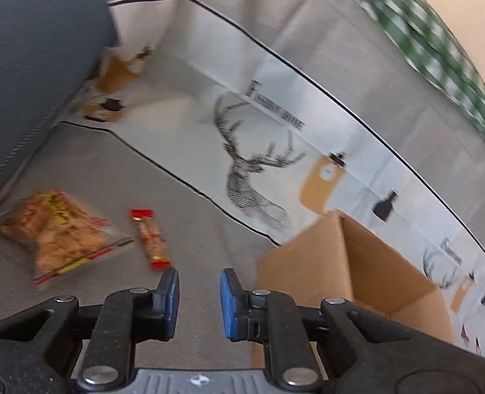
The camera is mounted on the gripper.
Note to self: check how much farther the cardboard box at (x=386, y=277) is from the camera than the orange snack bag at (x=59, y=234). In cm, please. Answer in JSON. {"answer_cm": 21.2}
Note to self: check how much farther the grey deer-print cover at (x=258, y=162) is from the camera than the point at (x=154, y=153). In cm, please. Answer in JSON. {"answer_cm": 15.9}
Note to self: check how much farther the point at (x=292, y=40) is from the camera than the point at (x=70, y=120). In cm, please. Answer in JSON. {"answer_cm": 12.9}
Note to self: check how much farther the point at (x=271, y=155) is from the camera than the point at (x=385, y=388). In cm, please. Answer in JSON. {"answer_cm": 54.3}
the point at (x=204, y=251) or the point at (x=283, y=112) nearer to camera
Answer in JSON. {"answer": "point at (x=204, y=251)"}
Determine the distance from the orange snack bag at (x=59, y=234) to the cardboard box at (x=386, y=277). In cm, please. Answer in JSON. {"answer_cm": 42.7}
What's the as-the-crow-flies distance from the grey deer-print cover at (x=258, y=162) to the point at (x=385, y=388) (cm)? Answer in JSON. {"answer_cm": 53.9}
